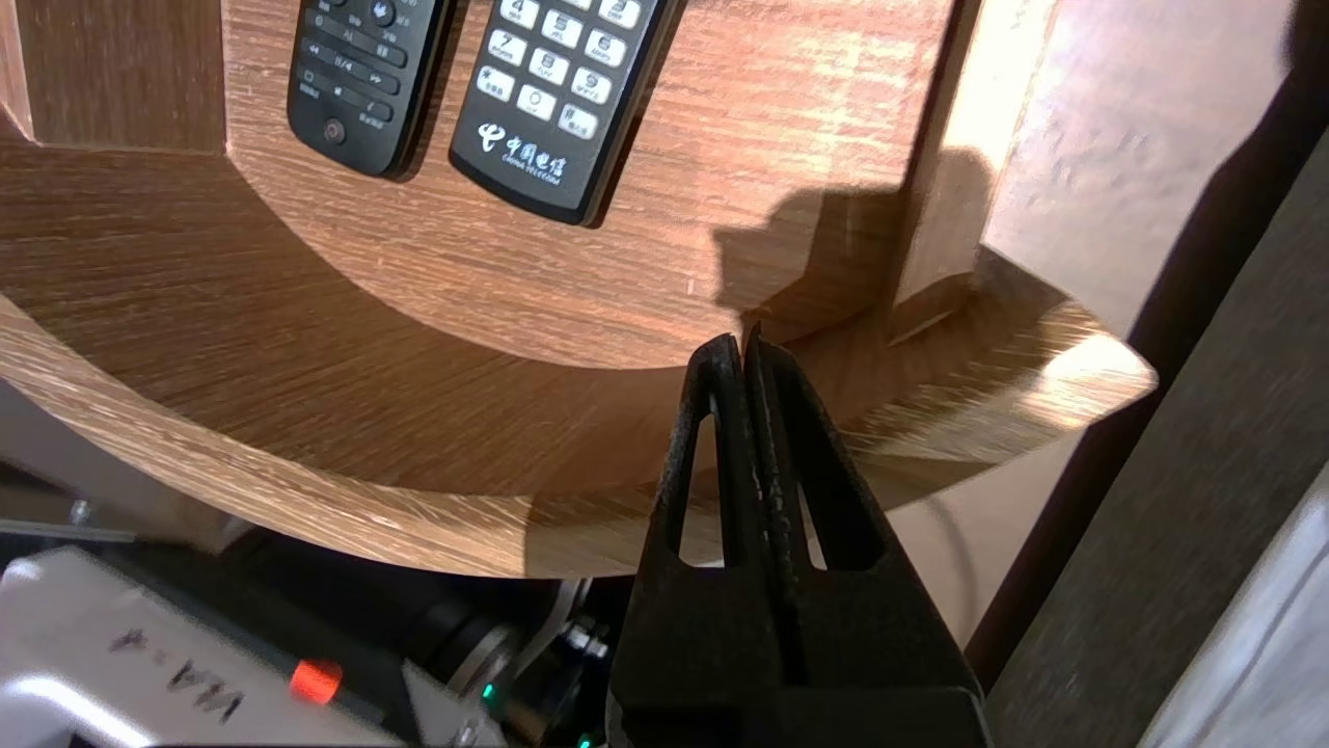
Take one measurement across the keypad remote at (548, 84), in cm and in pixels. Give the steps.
True size ≈ 5.0 cm
Edges: (479, 58), (631, 116)
Apparent size = √((631 − 479)² + (116 − 58)²) = 163 px
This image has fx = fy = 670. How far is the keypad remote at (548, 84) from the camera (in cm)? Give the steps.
Depth = focal length × true size ÷ apparent size = 670 × 5.0 ÷ 163 = 20.6 cm
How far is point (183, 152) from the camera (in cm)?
24.4
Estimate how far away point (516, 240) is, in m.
0.228
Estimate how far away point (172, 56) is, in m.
0.230
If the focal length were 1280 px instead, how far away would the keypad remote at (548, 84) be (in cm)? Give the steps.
Depth = focal length × true size ÷ apparent size = 1280 × 5.0 ÷ 163 = 39.3 cm
